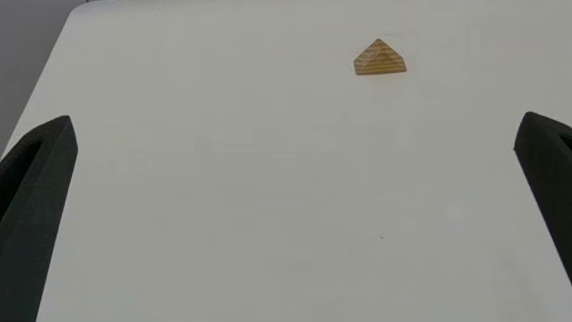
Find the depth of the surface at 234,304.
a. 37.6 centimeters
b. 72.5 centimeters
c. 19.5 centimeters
a. 37.6 centimeters
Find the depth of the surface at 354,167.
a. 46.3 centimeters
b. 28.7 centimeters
a. 46.3 centimeters
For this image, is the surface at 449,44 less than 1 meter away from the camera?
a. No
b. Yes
b. Yes
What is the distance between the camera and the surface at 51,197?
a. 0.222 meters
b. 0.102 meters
b. 0.102 meters
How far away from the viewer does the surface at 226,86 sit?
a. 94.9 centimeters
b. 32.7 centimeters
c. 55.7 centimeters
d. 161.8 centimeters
c. 55.7 centimeters
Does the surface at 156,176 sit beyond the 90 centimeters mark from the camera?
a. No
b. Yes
a. No
